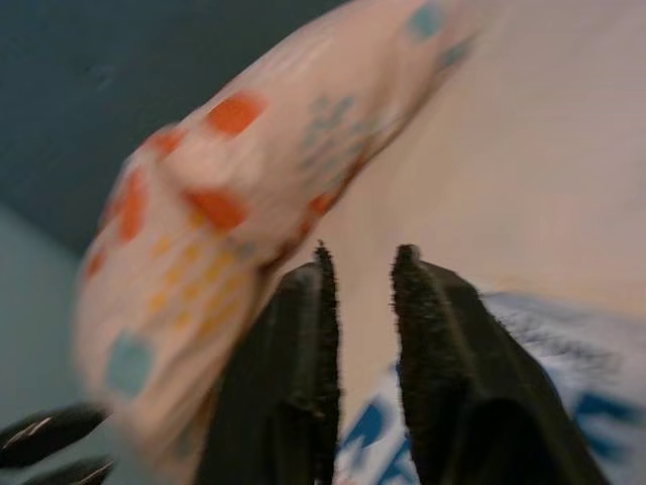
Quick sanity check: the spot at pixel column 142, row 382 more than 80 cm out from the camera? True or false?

False.

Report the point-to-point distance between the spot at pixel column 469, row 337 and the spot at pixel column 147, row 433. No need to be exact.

35 cm.

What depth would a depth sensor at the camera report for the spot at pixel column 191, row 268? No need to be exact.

38 cm.

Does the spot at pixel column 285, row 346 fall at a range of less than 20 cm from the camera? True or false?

True.

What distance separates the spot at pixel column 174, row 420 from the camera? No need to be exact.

36 cm.

